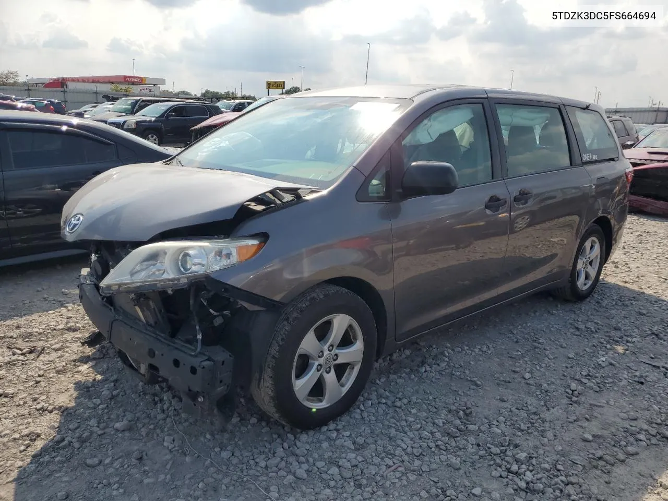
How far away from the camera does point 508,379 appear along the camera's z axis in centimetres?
363

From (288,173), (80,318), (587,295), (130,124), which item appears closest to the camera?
(288,173)

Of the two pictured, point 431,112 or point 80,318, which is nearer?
point 431,112

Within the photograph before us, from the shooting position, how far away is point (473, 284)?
3658 millimetres

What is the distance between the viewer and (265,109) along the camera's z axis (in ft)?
13.6

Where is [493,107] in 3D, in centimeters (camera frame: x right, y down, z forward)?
(116, -103, 388)

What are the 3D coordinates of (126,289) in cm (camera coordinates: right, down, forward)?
(-93, 17, 240)

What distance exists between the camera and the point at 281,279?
8.36 ft

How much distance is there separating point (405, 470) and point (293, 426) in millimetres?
608

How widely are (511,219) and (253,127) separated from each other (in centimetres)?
195

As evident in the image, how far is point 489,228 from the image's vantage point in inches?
143

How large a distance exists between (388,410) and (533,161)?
227 centimetres

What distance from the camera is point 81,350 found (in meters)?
3.70

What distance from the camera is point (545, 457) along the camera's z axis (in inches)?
110

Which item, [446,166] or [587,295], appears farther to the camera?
[587,295]

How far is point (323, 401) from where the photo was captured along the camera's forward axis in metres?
2.88

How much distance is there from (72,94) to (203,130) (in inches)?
1179

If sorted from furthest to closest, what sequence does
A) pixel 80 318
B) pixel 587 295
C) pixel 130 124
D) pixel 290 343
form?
pixel 130 124
pixel 587 295
pixel 80 318
pixel 290 343

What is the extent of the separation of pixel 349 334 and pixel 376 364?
0.80 meters

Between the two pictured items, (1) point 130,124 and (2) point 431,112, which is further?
(1) point 130,124

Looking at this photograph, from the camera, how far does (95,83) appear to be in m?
67.2

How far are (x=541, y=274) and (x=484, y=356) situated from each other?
931 millimetres

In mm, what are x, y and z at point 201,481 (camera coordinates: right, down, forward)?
(-622, 1084, 2516)
